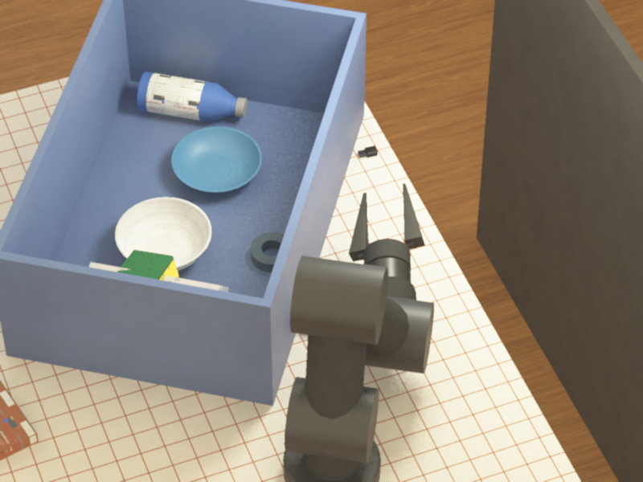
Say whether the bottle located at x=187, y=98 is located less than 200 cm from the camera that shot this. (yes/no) No
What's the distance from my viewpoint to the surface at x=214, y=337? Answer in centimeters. 298 cm
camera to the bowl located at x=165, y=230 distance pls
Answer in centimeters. 328 cm
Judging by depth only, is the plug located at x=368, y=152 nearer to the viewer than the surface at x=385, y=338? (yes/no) No
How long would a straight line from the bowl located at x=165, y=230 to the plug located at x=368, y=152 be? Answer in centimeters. 35 cm
